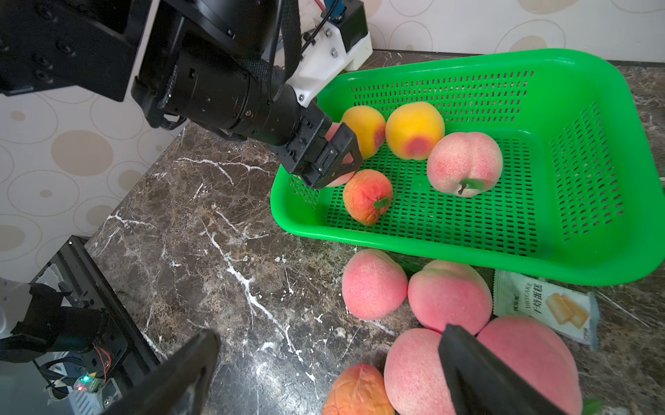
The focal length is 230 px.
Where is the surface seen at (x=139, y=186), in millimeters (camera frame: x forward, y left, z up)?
(597, 494, 45)

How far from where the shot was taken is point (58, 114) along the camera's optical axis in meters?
0.510

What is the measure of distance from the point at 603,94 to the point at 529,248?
167 millimetres

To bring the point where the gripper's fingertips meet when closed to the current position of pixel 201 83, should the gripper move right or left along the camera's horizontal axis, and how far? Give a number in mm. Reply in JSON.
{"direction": "left", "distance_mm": 87}

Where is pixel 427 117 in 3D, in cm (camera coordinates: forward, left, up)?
(31.8, -13.1, 11.3)

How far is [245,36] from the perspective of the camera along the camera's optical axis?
0.142 m

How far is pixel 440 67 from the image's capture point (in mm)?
324

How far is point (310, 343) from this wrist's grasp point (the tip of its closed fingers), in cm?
24.9

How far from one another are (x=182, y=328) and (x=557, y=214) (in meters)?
0.552

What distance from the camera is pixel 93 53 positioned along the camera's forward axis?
11.7cm

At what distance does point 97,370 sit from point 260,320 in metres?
0.291

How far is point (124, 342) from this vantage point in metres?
0.389

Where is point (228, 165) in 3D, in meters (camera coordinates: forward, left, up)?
(0.525, 0.234, 0.084)

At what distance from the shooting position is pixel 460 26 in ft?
1.495

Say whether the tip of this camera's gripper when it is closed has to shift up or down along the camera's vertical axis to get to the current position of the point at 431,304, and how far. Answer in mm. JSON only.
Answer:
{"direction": "down", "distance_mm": 40}

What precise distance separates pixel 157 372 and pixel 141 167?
2.590 feet

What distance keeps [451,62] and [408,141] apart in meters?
0.116

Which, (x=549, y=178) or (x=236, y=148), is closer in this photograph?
(x=549, y=178)

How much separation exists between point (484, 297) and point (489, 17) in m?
0.474

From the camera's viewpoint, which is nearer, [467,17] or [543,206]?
[543,206]

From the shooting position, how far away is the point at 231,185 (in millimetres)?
493

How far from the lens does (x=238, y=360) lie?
33.0 cm

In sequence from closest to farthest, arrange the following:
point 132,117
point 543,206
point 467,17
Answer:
1. point 543,206
2. point 467,17
3. point 132,117

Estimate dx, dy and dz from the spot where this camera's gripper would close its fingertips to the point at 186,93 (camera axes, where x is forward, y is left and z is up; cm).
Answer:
(5.8, 9.6, 11.9)

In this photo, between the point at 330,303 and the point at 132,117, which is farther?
the point at 132,117

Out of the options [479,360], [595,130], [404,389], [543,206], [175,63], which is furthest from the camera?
[543,206]

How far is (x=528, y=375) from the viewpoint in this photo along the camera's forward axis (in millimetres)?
182
